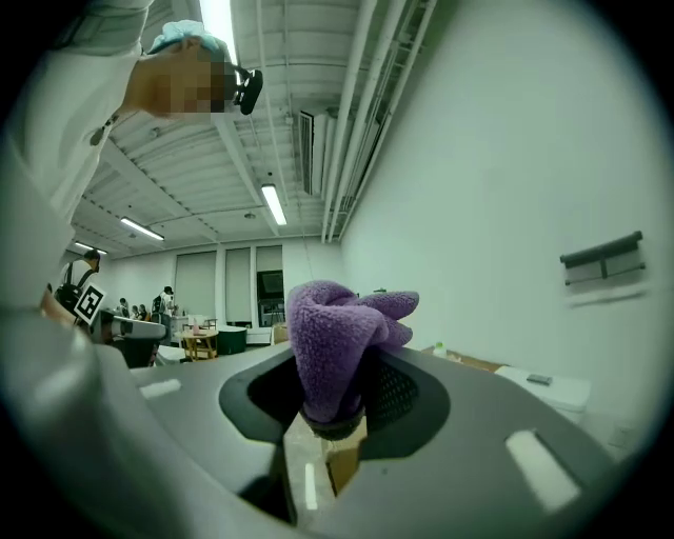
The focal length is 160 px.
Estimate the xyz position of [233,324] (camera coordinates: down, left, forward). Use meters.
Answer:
(1.608, 2.675, 3.501)

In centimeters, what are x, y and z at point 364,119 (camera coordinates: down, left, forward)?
(-130.1, -25.0, 114.5)

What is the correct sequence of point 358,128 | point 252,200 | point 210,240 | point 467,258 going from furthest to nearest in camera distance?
point 210,240 > point 252,200 > point 358,128 > point 467,258

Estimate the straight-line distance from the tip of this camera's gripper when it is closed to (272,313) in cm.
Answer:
424.6

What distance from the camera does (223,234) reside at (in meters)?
3.64

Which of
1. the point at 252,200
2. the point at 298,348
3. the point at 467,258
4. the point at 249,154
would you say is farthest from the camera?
the point at 252,200

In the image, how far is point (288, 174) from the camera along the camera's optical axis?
2.19 m

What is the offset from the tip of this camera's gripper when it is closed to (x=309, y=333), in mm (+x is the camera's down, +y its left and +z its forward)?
(-22, 5, -42)

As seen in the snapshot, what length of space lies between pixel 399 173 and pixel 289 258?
330.5 centimetres

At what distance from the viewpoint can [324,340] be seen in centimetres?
6.5

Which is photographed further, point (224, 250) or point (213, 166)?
point (224, 250)

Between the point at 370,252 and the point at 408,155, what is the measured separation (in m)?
1.32

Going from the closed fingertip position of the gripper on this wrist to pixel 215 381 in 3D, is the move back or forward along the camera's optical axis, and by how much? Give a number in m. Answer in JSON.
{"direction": "back", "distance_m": 0.061}

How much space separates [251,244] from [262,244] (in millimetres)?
325

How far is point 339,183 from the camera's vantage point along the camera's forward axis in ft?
6.86

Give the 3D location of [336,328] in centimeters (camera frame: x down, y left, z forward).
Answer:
(2.8, 0.0, 6.4)

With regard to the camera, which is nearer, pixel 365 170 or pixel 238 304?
pixel 365 170

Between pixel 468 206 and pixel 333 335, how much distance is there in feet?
3.27

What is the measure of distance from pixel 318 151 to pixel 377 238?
1.26 meters

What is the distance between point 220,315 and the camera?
3.39 metres

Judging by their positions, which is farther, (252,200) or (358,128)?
(252,200)

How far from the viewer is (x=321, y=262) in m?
4.02

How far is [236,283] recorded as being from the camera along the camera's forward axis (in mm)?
3730

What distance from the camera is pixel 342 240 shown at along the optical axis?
3.90 meters

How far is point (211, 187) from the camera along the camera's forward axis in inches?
80.68

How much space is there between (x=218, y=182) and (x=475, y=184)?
304.2 centimetres

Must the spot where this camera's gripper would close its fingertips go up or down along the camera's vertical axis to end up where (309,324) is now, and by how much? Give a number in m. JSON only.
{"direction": "up", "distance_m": 0.026}
